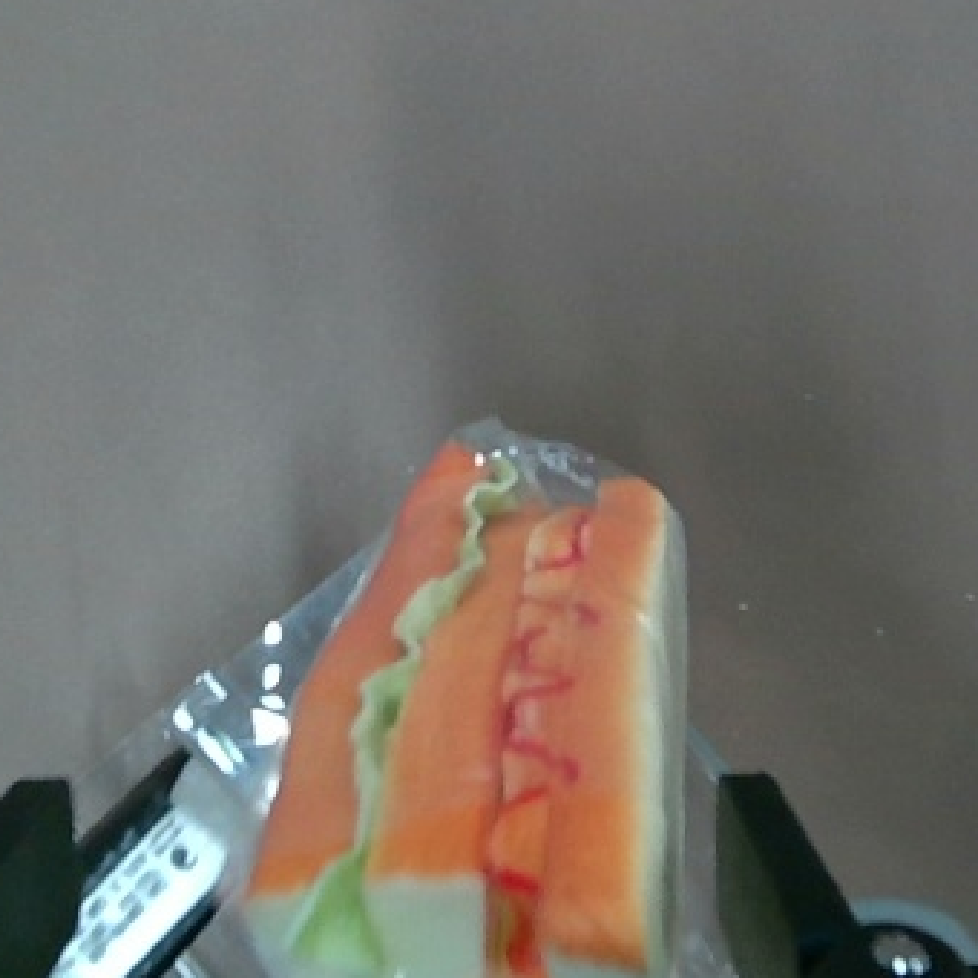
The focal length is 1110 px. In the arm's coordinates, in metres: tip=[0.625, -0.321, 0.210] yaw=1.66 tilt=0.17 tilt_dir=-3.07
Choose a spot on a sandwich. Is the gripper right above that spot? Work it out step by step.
Sandwich: at (467, 864)
Going straight down, the gripper lands at: (406, 787)
Offset right in the picture ≈ 0.009 m
Offset up in the picture ≈ -0.002 m
Picture right, in the arm's axes = (cos(yaw), sin(yaw)) = (cos(1.66), sin(1.66)) = (-0.089, 0.996)
Picture up, in the arm's axes = (-sin(yaw), cos(yaw)) = (-0.996, -0.089)
Move = offset right * picture right + offset up * picture up = 0.009 * (-0.089, 0.996) + (-0.002) * (-0.996, -0.089) = (0.001, 0.009) m
Goal = tip + move = (0.625, -0.321) + (0.001, 0.009) = (0.626, -0.312) m
Distance to move = sqrt(0.001^2 + 0.009^2) = 0.009 m
Lined up (within 0.02 m)? 0.009 < 0.02, so yes
